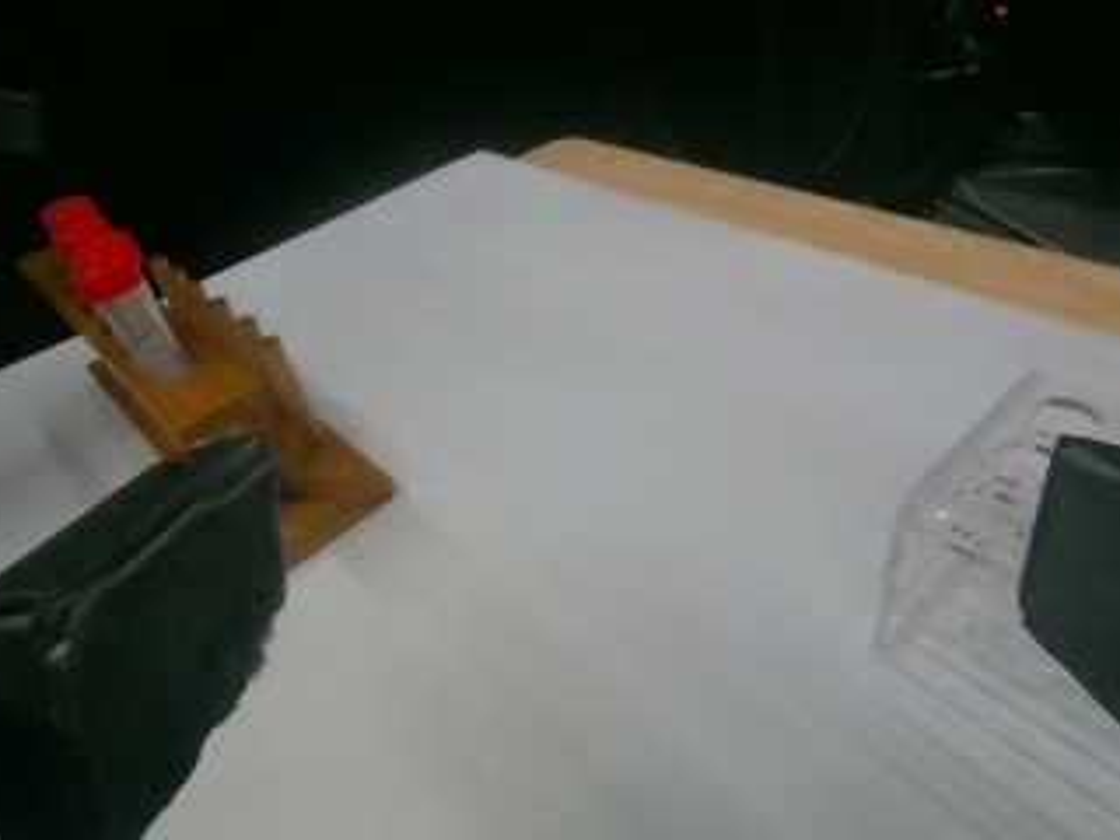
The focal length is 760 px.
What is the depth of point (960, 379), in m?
0.345
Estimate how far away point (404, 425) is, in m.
0.386
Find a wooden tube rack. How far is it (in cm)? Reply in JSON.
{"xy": [243, 397], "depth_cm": 27.6}
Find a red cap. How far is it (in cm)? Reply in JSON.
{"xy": [106, 253], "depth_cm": 27.3}
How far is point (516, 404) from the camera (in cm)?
38.5
